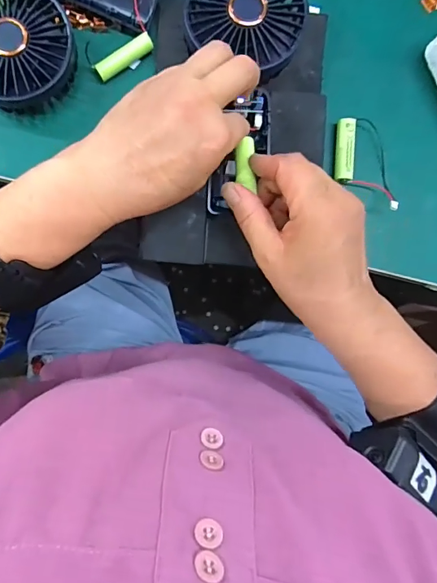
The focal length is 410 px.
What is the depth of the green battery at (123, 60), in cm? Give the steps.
Opposite edges: (98, 75), (151, 39)
Actual size ≈ 5.2 cm
Size in pixels = √((151 − 98)² + (75 − 39)²) = 64 px
Depth = focal length × actual size / size in pixels = 410 × 5.2 / 64 = 33.3 cm
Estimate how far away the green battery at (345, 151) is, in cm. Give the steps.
Opposite edges: (346, 118), (342, 184)
Actual size ≈ 5.4 cm
Size in pixels = √((346 − 342)² + (184 − 118)²) = 66 px
Depth = focal length × actual size / size in pixels = 410 × 5.4 / 66 = 33.5 cm
